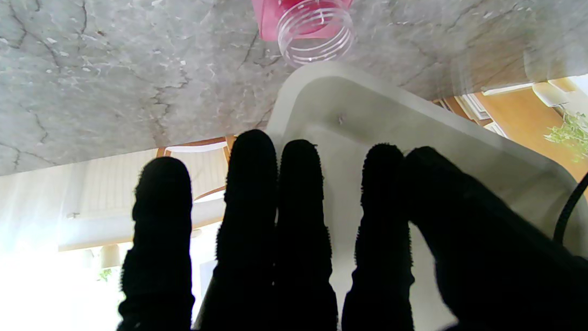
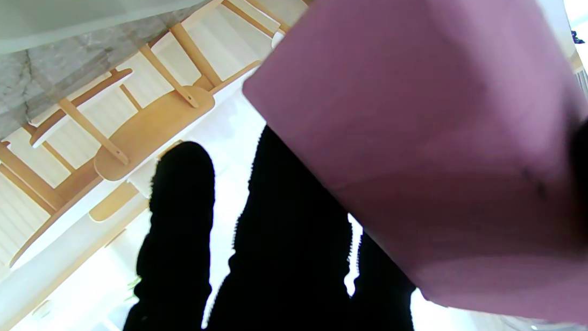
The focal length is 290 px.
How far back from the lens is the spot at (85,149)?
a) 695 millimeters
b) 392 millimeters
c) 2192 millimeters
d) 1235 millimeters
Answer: b
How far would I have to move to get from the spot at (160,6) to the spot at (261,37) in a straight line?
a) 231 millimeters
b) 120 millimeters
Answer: a
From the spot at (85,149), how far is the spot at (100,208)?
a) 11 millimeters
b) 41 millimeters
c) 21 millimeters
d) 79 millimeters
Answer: d
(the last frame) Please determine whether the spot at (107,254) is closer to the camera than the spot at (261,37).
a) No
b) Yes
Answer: b
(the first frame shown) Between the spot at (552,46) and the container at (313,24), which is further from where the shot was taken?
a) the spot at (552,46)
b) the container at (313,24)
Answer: a
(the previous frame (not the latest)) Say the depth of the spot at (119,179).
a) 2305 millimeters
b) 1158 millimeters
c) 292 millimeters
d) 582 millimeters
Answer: d
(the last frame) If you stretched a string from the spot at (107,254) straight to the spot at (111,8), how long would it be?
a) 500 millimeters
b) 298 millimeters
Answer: b
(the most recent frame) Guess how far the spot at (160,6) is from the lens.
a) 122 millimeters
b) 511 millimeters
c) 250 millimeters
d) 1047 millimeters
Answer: c
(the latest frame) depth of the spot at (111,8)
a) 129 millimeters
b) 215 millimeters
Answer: b
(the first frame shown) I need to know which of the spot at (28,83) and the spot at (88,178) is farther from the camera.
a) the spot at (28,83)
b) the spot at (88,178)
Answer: b
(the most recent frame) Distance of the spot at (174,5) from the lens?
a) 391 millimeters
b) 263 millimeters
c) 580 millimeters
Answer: b
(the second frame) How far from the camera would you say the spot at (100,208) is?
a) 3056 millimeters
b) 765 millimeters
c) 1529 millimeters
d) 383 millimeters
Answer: d
